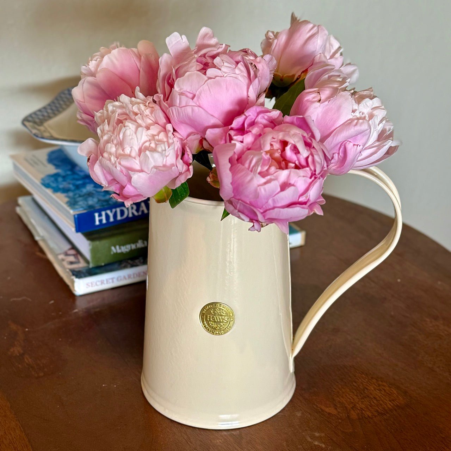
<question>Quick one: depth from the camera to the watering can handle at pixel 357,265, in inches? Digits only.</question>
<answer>36</answer>
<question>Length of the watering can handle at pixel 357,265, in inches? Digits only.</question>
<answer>8</answer>
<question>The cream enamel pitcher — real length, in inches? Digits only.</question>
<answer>13</answer>
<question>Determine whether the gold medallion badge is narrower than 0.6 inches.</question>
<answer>No.</answer>
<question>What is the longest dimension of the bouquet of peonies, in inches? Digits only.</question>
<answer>11</answer>
